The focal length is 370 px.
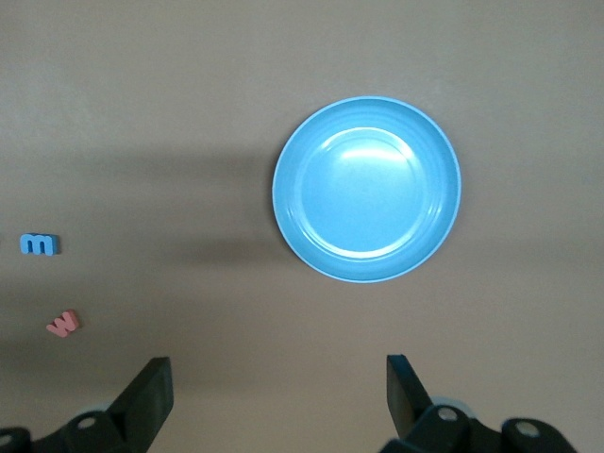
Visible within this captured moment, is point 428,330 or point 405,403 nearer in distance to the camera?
point 405,403

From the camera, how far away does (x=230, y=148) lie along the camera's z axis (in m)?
0.396

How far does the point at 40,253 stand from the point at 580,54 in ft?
2.056

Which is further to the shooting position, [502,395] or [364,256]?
[502,395]

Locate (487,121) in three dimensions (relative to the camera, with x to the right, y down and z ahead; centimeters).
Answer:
(19.7, -11.4, 38.9)

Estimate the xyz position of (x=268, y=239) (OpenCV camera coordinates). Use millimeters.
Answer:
(-41, 13, 419)

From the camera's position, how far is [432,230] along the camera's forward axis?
401 millimetres

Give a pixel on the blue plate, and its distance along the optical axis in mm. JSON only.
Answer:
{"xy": [367, 189], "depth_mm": 402}

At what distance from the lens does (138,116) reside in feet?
1.273

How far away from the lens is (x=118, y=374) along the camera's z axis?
0.460 m

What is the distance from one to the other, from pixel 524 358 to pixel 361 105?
0.370 meters

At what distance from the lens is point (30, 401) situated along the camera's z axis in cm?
47.0

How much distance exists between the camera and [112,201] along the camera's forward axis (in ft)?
1.341

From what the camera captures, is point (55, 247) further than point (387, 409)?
No

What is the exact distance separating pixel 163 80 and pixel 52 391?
415mm

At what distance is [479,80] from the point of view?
0.380 m

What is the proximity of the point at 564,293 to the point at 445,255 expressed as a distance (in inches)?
6.13

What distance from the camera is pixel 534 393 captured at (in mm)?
465
